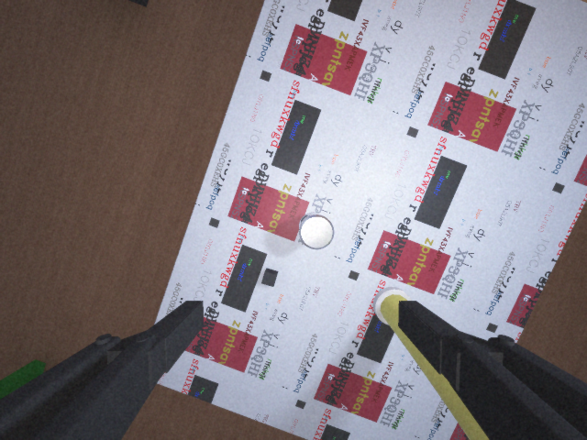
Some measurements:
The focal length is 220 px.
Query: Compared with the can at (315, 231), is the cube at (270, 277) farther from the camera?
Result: yes
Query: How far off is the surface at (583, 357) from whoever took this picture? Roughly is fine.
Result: Roughly 1166 millimeters from the viewpoint.
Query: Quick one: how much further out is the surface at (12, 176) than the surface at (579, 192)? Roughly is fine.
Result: About 653 millimeters further away.
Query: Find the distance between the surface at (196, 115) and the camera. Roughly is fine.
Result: The camera is 1117 millimeters from the surface at (196, 115).
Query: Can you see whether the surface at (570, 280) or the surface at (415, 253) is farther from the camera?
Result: The surface at (570, 280) is further away.
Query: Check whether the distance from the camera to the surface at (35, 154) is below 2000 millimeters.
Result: yes
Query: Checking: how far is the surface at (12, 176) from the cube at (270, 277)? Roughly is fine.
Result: Around 1618 millimeters.
